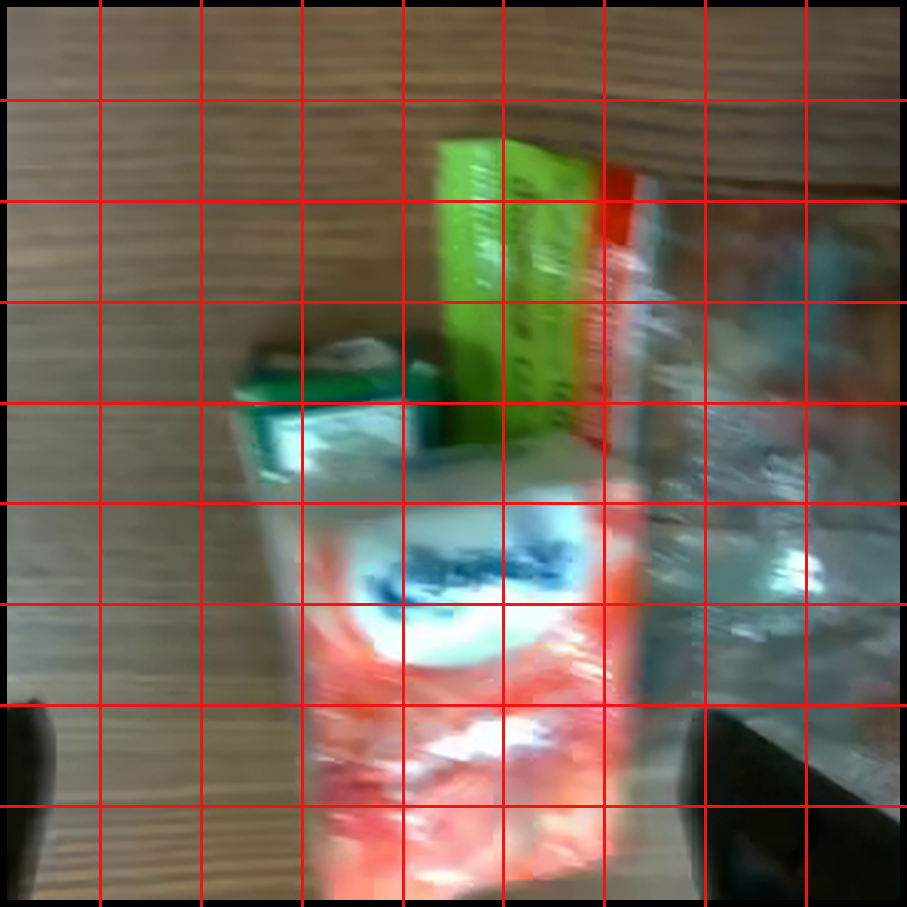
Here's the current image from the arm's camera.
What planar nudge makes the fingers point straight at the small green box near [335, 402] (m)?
0.005 meters to the left and 0.024 meters up
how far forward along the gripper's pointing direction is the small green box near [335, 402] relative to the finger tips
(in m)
0.050 meters
